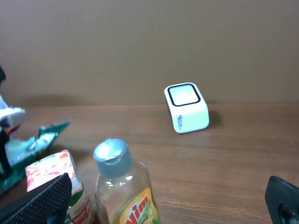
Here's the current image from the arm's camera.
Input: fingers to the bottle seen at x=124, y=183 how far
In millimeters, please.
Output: 102
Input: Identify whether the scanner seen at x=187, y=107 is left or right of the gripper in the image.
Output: right
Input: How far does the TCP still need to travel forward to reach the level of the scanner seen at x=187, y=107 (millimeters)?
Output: 377
